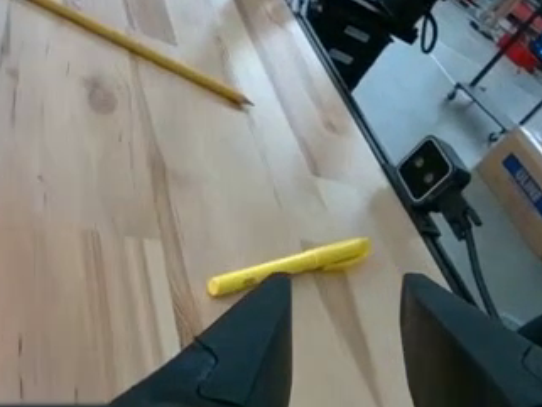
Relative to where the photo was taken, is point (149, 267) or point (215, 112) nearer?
point (149, 267)

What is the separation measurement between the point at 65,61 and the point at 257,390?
13.27 inches

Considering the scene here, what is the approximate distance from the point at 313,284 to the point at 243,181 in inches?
3.39

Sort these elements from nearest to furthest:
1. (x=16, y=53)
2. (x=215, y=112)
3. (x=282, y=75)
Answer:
(x=16, y=53) → (x=215, y=112) → (x=282, y=75)

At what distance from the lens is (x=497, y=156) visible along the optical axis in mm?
3195

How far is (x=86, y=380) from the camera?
8.35 inches

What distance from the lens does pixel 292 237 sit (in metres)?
0.351

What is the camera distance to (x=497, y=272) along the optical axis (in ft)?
7.999

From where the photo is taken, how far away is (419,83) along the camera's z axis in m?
3.687

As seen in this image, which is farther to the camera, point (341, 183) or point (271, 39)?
point (271, 39)

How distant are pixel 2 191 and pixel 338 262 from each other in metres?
0.196

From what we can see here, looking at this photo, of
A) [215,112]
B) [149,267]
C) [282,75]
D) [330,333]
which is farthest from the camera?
[282,75]

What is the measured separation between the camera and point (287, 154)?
0.424 m

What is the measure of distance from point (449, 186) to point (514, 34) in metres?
3.781

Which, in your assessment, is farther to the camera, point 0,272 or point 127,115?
point 127,115

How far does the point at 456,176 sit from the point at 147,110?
0.810 feet

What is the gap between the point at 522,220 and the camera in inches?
114.22

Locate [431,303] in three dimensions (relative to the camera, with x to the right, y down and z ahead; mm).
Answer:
(26, 16, 88)

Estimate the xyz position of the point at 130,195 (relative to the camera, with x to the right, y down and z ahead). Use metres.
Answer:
(-0.075, -0.004, 0.299)

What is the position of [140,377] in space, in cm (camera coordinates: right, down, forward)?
(-5.3, 7.1, 22.5)

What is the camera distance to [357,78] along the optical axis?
0.905m

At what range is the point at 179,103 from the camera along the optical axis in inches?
15.40
